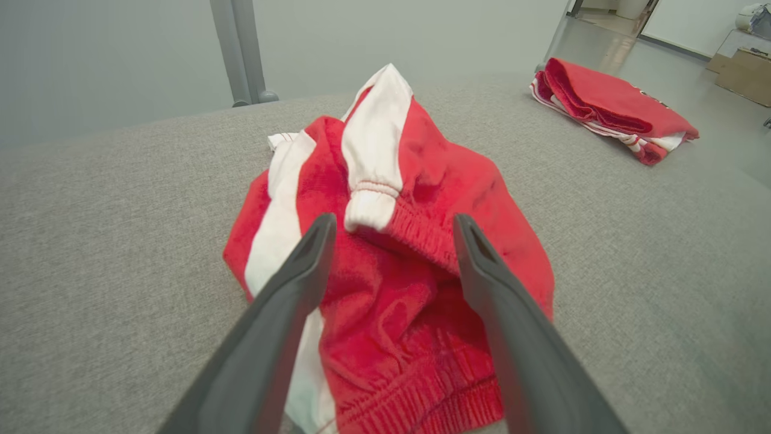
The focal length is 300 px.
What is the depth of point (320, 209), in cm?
12.0
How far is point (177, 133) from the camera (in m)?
0.262
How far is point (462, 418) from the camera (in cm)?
11.8
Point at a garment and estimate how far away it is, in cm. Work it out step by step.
Location: (614, 109)
Endpoints: (545, 69), (676, 146)
Size in the image = sqrt((676 - 545)^2 + (146 - 69)^2) = 152 px
True size ≈ 17.3 cm
Distance = focal length * true size / size in the image = 300 * 17.3 / 152 = 34.1 cm
